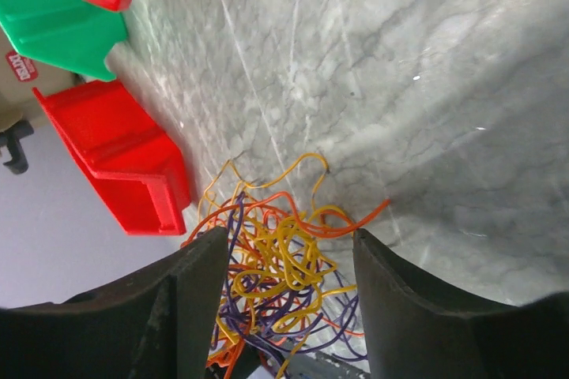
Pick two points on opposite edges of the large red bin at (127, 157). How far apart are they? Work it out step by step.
True size ≈ 19.3 cm
Edge pixels: (78, 86), (182, 233)
Size in the image = √((182 − 78)² + (233 − 86)²) = 180 px
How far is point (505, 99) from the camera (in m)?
0.095
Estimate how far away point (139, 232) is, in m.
0.396
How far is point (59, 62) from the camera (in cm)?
25.6
